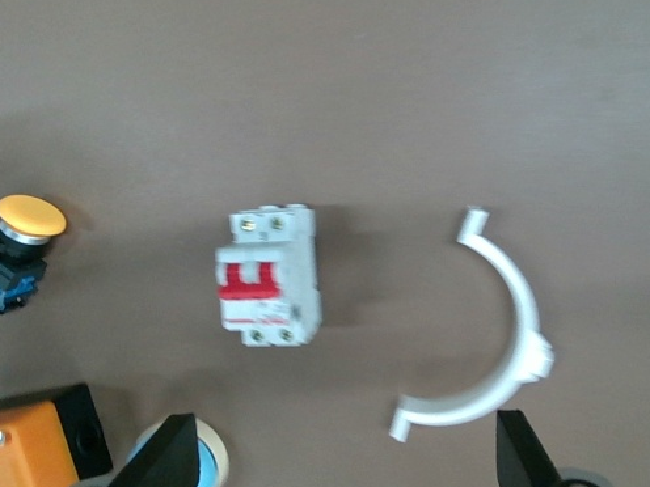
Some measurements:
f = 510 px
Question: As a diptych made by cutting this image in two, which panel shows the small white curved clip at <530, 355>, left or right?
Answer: Right

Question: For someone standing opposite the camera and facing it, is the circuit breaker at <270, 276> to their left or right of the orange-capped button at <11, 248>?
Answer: Left

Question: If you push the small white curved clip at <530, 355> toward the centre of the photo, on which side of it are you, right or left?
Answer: Right

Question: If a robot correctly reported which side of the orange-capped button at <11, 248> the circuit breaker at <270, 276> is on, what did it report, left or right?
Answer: Right

